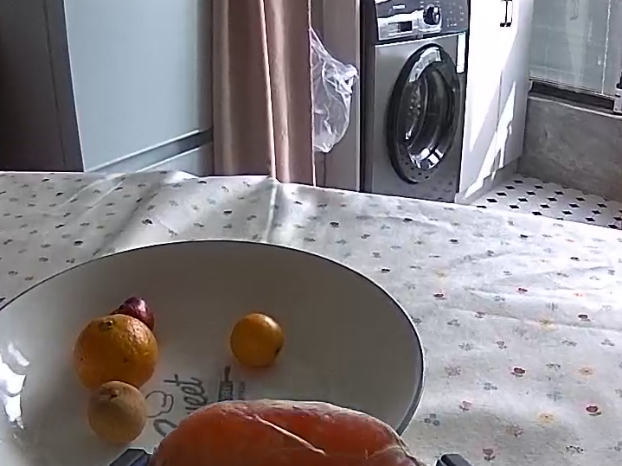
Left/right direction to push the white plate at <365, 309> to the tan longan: left.
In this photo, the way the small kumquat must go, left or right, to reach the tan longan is left.
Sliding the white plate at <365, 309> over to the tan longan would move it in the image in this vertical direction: down.
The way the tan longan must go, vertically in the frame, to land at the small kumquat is up.
